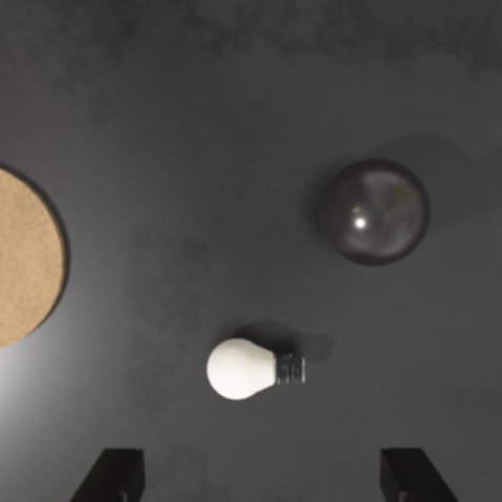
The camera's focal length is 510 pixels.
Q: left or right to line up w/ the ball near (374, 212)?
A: Right
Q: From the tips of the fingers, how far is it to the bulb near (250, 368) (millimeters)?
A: Roughly 91 mm
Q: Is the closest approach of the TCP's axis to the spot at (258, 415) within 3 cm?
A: No
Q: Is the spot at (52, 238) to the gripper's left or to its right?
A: Left
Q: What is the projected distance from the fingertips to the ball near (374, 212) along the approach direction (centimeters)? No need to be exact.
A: Roughly 7 cm
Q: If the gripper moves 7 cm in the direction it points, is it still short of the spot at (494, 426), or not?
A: Yes
